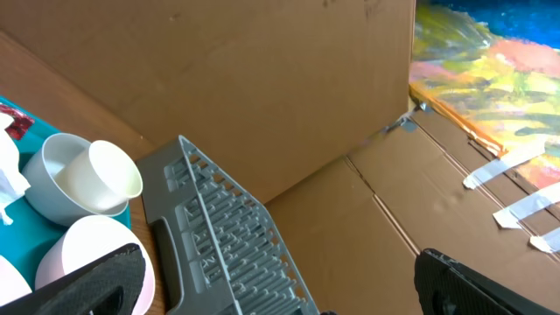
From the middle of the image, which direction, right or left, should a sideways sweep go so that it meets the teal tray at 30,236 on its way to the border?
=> left
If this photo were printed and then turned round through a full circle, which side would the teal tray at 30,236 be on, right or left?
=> left
